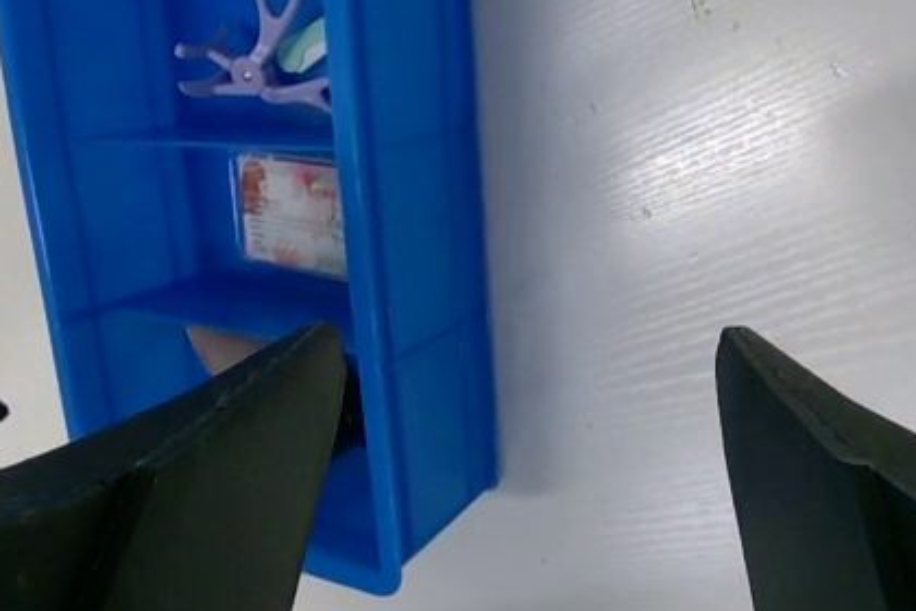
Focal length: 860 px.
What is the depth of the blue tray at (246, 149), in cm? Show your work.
True size ~ 20.5 cm
Edge pixels: (19, 162), (477, 136)
Size in pixels = sqrt((477 - 19)**2 + (162 - 136)**2) = 459 px
Depth = focal length * true size / size in pixels = 860 * 20.5 / 459 = 38.4 cm
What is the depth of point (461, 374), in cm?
35.8
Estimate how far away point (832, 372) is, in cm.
31.5
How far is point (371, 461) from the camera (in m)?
0.315
